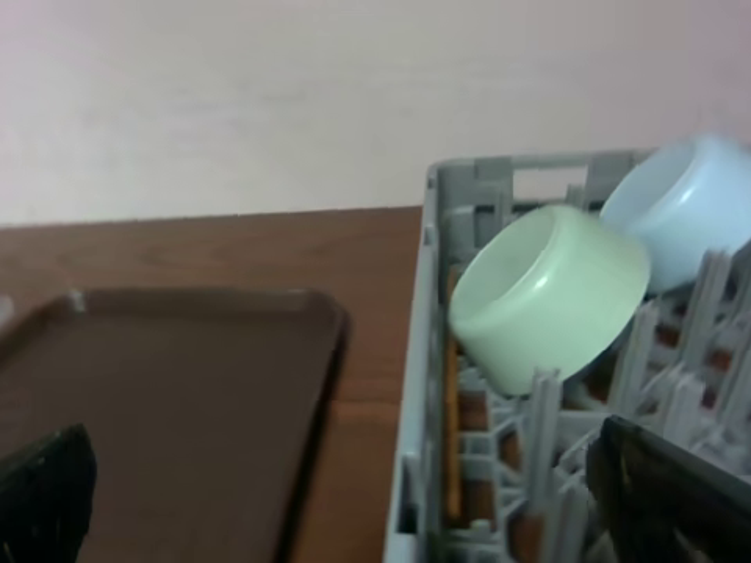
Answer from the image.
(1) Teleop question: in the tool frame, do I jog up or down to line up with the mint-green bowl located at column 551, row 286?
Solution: Down.
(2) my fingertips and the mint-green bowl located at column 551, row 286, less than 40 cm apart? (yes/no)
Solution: Yes.
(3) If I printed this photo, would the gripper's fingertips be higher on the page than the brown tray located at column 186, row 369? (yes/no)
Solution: No.
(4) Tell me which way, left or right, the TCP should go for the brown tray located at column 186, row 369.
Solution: left
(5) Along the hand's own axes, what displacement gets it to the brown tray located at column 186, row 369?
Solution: 11.5 cm left; 15.5 cm down; 25.4 cm forward.
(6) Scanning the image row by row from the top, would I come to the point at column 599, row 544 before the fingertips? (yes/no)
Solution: No.
